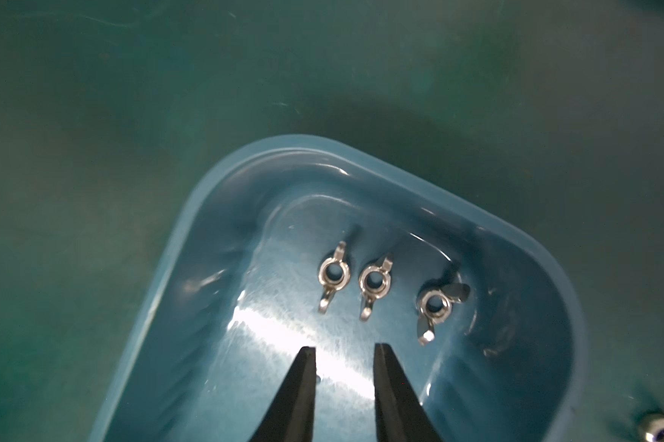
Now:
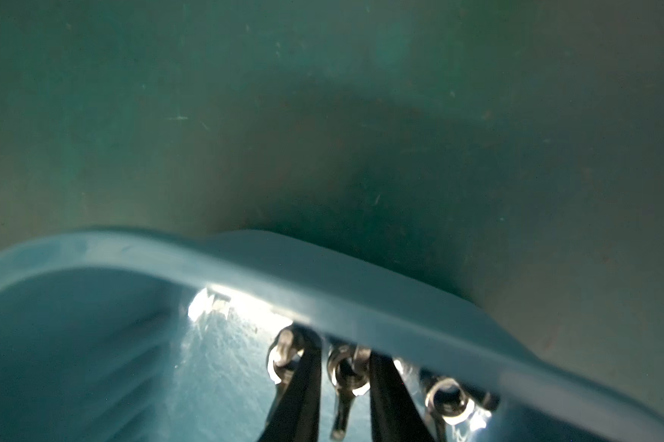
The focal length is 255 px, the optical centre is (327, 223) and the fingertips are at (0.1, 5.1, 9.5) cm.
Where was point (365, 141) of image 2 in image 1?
[398, 135]
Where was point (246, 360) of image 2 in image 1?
[299, 272]
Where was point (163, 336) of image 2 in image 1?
[248, 245]
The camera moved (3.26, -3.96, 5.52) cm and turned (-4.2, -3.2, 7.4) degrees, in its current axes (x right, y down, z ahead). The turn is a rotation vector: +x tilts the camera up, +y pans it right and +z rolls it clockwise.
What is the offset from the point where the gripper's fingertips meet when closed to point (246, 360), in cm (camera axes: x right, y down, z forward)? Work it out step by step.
Same point in image 1: (299, 272)
Lens distortion: small
With the camera's turn undone = (299, 272) rotated by (4.2, 3.2, -7.4) degrees = (319, 255)
Parallax in y = 255 - 360 = -105 px
Pixels from centre = 255 - 223 = 32 px
Depth = (focal length × move down - pixels from centre × move ahead) / parallax = (255 × (-3.96) - 32 × 5.52) / (-105) = (-1009.8 - 176.64) / (-105) = -1186.44 / (-105) = 11.3 cm
Right of the camera ≈ -3.6 cm
Down from the camera ≈ 5.7 cm
From the fingertips = (right, down, depth) - fingertips = (-3.6, 5.7, 11.3) - (0.1, 5.1, 9.5) = (-3.7, 0.6, 1.8) cm
Between the fingers? maybe
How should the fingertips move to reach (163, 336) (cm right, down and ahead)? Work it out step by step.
Same point in image 1: (248, 245)
Lens distortion: small
With the camera's turn undone = (248, 245) rotated by (4.2, 3.2, -7.4) degrees = (266, 235)
Parallax in x = 266 - 163 = 103 px
Pixels from centre = 266 - 327 = -61 px
Depth = (focal length × move right - pixels from centre × move ahead) / parallax = (255 × 3.26 - (-61) × 5.52) / 103 = (831.3 - (-336.72)) / 103 = 1168.02 / 103 = 11.3 cm
Right of the camera ≈ -7.3 cm
Down from the camera ≈ 4.8 cm
From the fingertips = (right, down, depth) - fingertips = (-7.3, 4.8, 11.3) - (0.1, 5.1, 9.5) = (-7.4, -0.3, 1.8) cm
Between the fingers? no
